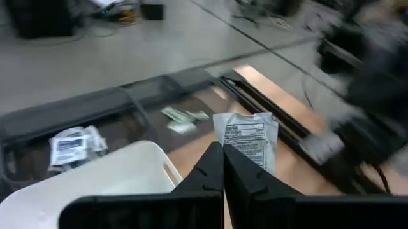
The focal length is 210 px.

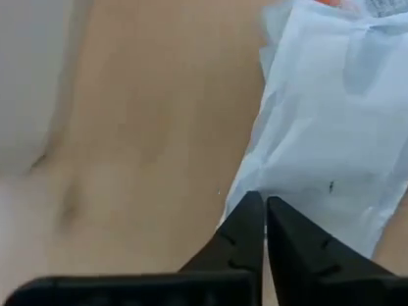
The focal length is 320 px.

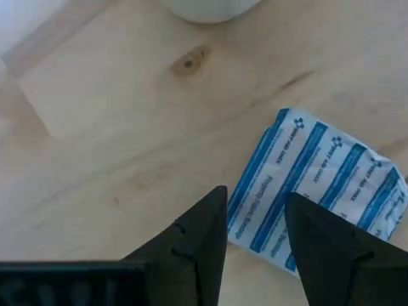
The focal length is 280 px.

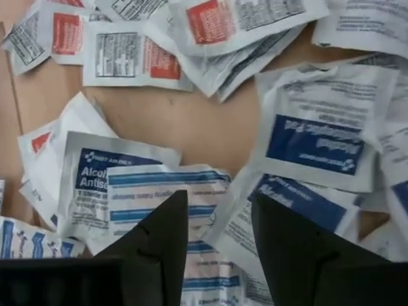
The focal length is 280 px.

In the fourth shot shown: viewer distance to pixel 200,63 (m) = 0.13
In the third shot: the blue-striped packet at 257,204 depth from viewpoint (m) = 0.11
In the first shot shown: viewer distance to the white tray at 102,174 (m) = 0.29
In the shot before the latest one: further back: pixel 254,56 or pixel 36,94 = pixel 36,94
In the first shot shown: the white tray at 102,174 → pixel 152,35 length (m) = 2.65
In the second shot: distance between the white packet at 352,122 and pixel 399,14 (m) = 0.04
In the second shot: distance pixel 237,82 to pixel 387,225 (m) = 0.07
